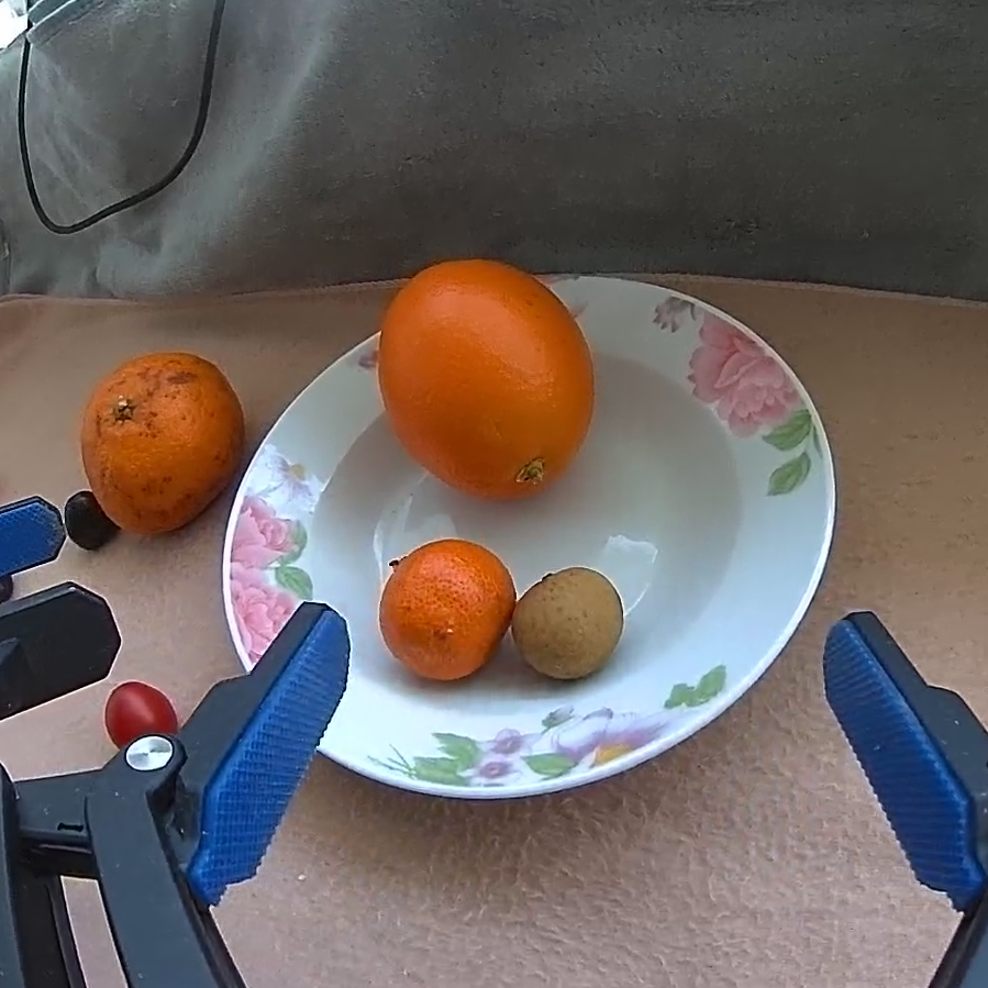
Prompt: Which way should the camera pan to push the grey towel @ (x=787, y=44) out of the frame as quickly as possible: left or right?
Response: left

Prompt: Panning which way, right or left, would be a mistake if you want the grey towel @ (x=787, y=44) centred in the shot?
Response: left

